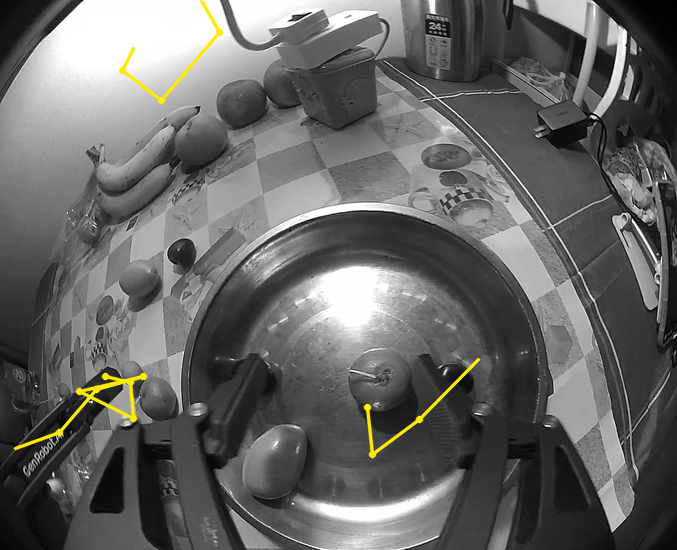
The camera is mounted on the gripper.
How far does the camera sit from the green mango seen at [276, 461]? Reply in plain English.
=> Relative to the camera, the green mango seen at [276, 461] sits at a depth of 126 millimeters.
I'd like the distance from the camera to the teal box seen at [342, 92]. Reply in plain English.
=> The teal box seen at [342, 92] sits 213 millimeters from the camera.
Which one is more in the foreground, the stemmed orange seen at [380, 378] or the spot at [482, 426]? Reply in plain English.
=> The stemmed orange seen at [380, 378] and the spot at [482, 426] differ in depth, and the closer of them is the spot at [482, 426].
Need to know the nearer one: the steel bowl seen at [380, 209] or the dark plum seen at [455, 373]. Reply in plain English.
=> Between the steel bowl seen at [380, 209] and the dark plum seen at [455, 373], the lens is nearest to the dark plum.
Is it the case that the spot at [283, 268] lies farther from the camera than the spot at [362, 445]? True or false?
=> True.
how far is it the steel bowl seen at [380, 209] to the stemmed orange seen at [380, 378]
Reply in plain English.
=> The direct distance between the steel bowl seen at [380, 209] and the stemmed orange seen at [380, 378] works out to 108 millimeters.
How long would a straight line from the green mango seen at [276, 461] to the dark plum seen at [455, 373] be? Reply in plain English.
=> From the green mango seen at [276, 461] to the dark plum seen at [455, 373] it is 117 millimeters.
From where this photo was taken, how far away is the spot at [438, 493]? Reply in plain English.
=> The camera sees the spot at [438, 493] at a depth of 122 millimeters.
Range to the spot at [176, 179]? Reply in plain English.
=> As far as I can tell, the spot at [176, 179] is 295 millimeters from the camera.
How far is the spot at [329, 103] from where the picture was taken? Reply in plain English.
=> Relative to the camera, the spot at [329, 103] sits at a depth of 223 millimeters.
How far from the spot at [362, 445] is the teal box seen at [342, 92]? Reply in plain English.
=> As the crow flies, the teal box seen at [342, 92] to the spot at [362, 445] is 316 millimeters.
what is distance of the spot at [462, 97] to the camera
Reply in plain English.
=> In this image, the depth of the spot at [462, 97] is roughly 252 millimeters.
